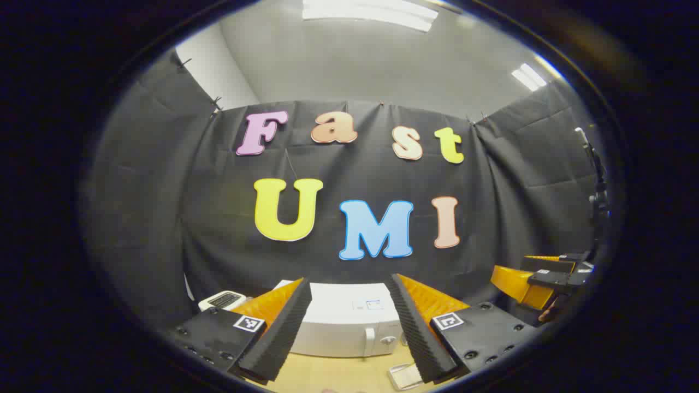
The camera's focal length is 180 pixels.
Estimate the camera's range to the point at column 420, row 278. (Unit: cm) The camera is 76 centimeters from the point at column 420, row 278.
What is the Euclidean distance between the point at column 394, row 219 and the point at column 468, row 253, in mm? roughly 521 millimeters
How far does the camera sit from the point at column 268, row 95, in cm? 212 centimeters from the camera.
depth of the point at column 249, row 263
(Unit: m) I'd say 0.68 meters.
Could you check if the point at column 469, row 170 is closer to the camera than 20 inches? no
